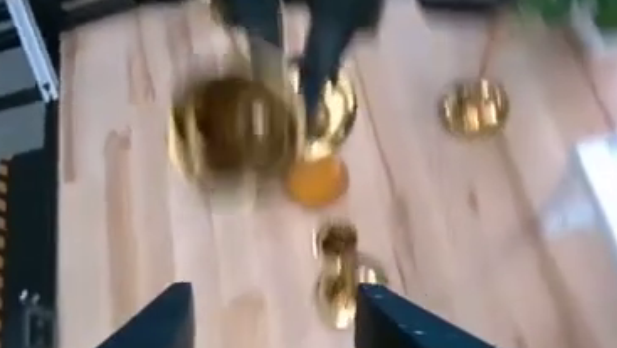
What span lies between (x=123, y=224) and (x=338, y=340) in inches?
10.72

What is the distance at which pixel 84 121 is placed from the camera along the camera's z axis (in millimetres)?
674

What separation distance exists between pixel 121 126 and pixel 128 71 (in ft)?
0.274

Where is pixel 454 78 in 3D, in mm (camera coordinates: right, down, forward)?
(153, -101, 622)

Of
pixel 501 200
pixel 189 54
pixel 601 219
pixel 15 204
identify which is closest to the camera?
pixel 601 219

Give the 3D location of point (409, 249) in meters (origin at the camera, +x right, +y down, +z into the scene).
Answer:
(0.096, 0.074, 0.545)

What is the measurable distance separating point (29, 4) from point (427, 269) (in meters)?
0.592

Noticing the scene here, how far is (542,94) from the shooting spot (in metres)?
0.597

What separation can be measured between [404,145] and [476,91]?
3.69 inches

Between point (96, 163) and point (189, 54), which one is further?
point (189, 54)

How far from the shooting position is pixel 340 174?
574 mm

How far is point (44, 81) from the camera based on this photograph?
69.6 centimetres

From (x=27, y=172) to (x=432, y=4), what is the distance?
5.673 feet

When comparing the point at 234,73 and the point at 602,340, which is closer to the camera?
the point at 234,73

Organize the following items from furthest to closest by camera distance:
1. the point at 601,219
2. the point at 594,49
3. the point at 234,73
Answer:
the point at 594,49 > the point at 601,219 > the point at 234,73

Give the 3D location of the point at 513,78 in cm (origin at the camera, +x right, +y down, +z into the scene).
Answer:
(21.0, -9.8, 61.1)

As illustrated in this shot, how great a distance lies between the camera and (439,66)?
630 mm

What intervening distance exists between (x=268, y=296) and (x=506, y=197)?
250 millimetres

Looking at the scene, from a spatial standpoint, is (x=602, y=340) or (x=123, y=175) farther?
(x=123, y=175)

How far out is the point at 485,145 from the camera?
582 millimetres

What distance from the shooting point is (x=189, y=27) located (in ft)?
2.341

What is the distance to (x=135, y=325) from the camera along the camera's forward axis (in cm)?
8.1

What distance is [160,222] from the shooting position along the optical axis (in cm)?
59.6
